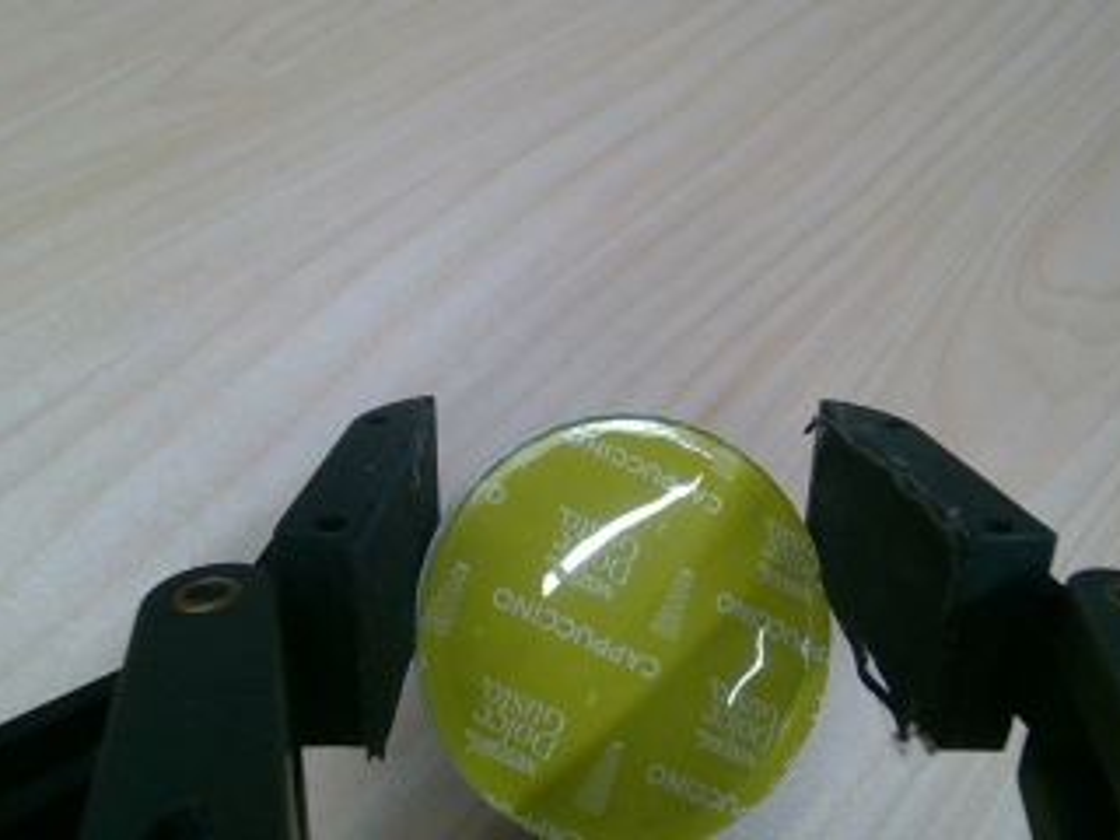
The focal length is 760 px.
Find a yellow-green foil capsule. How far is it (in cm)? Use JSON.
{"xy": [621, 603], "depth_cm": 7.8}
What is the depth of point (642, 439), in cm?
8.2
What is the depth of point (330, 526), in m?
0.071
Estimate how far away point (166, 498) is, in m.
0.131
